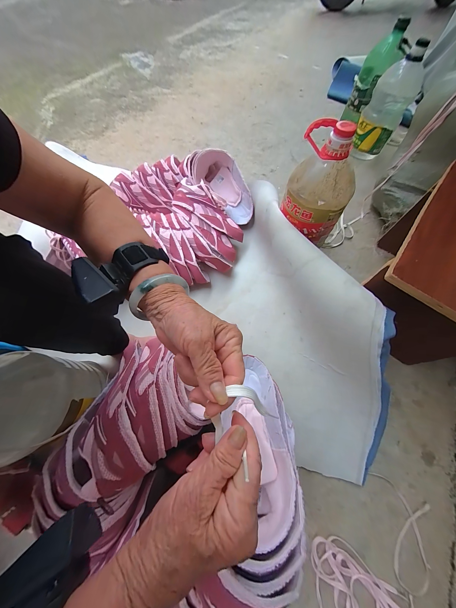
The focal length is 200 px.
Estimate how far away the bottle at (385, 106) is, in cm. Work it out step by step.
Edges: (429, 39), (354, 157)
Real size ≈ 60.2 cm
Apparent size = √((429 − 354)² + (157 − 39)²) = 140 px
Depth = focal length × real size ÷ apparent size = 200 × 60.2 ÷ 140 = 86.0 cm
